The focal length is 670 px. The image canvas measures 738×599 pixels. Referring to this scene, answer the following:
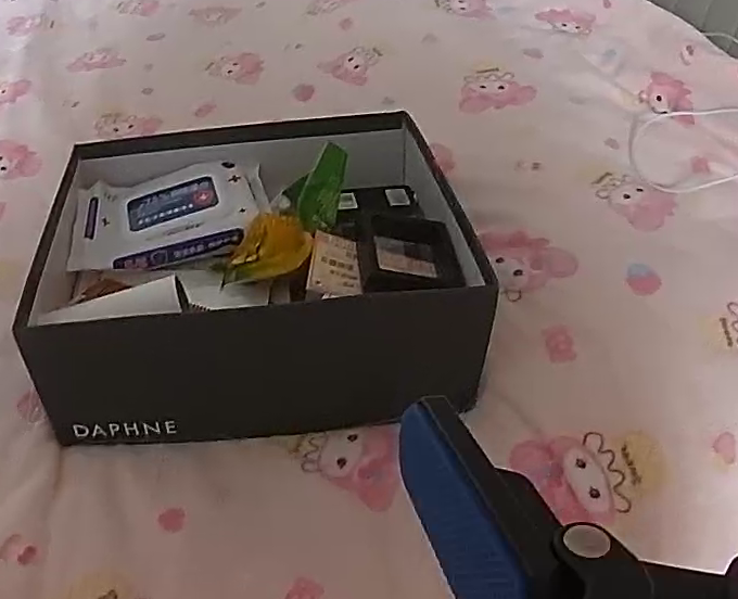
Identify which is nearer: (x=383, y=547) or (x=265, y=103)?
(x=383, y=547)

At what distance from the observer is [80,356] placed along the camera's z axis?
0.372m

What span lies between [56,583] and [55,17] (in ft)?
2.983

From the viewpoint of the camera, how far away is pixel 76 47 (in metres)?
0.860

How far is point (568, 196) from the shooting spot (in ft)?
1.834

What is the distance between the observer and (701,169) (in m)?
0.580

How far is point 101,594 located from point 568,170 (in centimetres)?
50.3

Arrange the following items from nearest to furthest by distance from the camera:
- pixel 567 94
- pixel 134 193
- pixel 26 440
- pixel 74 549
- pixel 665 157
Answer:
pixel 74 549
pixel 26 440
pixel 134 193
pixel 665 157
pixel 567 94

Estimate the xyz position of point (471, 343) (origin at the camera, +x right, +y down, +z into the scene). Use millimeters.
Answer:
(66, 28, 424)

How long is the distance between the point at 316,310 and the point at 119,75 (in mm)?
590

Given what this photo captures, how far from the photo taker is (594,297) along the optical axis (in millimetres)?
472

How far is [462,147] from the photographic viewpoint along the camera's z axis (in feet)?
2.061

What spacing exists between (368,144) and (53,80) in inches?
18.73

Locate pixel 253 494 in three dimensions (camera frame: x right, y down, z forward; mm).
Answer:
(-67, 122, 401)

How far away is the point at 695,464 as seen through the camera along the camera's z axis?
0.385m

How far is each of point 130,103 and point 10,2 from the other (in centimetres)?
45.0

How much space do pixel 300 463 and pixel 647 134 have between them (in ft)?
1.526

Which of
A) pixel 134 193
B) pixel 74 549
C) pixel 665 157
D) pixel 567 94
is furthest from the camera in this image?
pixel 567 94

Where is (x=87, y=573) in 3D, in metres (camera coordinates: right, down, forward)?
(-0.152, 0.164, 0.339)

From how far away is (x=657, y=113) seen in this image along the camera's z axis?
25.37 inches

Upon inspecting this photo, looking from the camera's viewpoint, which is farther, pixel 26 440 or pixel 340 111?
pixel 340 111

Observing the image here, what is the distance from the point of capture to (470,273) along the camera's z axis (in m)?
0.452
